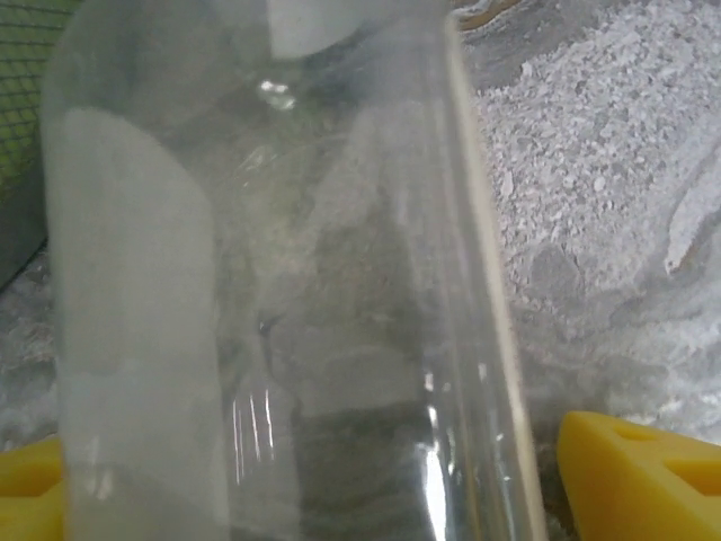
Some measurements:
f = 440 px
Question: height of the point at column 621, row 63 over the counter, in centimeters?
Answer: 0.0 cm.

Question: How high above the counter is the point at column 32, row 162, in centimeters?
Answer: 1.6 cm.

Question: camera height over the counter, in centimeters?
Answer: 10.4 cm.

